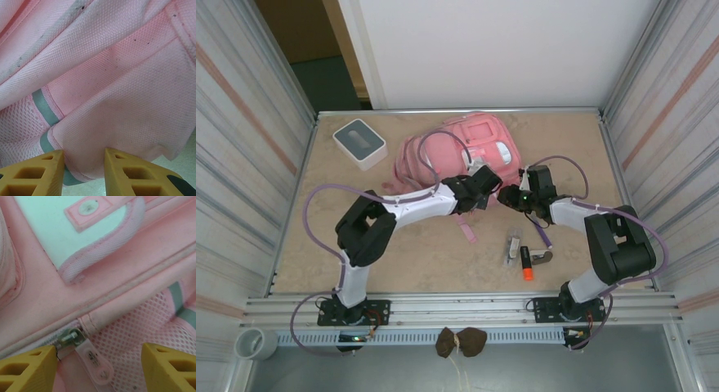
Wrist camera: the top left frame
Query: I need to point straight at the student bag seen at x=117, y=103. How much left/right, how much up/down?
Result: 1.6 centimetres right, 3.5 centimetres up
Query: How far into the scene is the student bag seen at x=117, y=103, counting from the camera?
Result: Approximately 7.8 centimetres
